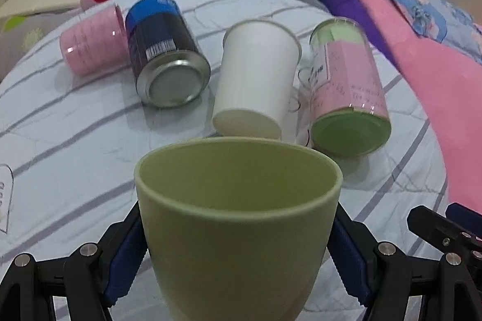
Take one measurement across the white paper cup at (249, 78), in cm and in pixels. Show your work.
True span ~ 5.6 cm
Opposite edges: (220, 74), (292, 84)
Span in the image = sqrt((292 - 220)**2 + (84 - 74)**2) = 73 px
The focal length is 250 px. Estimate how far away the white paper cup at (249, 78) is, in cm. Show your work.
Depth = focal length * true span / span in the image = 250 * 5.6 / 73 = 19.2 cm
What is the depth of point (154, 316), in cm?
12.4
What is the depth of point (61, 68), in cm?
24.2
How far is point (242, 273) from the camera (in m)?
0.068
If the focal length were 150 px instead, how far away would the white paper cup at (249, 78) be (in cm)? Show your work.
Depth = focal length * true span / span in the image = 150 * 5.6 / 73 = 11.5 cm
